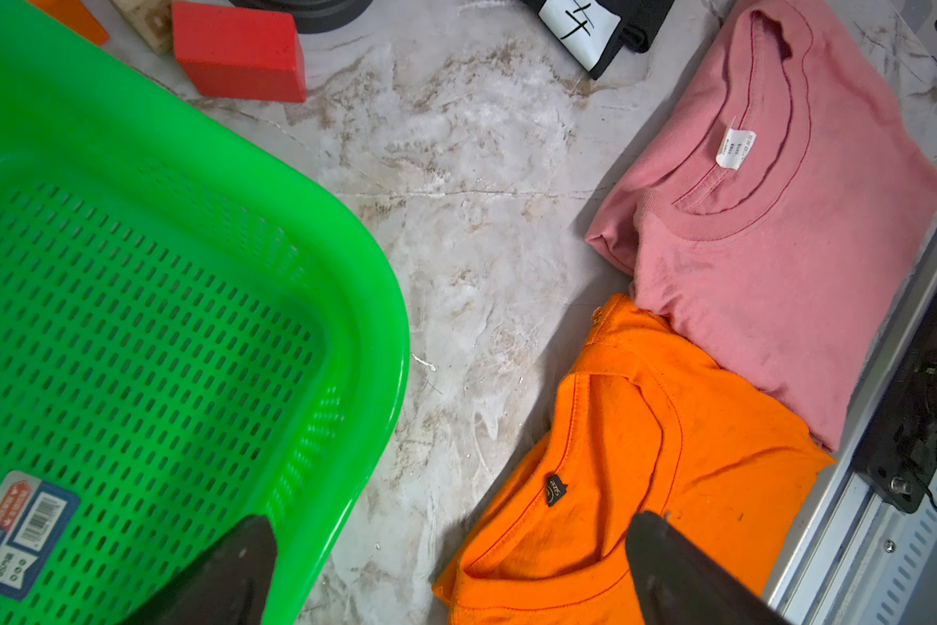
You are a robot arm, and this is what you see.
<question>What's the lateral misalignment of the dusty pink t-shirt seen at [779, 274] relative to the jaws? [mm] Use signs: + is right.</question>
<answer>+238</answer>
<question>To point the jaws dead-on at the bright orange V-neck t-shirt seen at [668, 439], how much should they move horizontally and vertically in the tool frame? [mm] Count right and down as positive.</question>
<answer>(+143, +83)</answer>
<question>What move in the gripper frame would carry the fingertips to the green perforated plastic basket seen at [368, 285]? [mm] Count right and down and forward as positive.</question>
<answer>(-32, -41, +62)</answer>
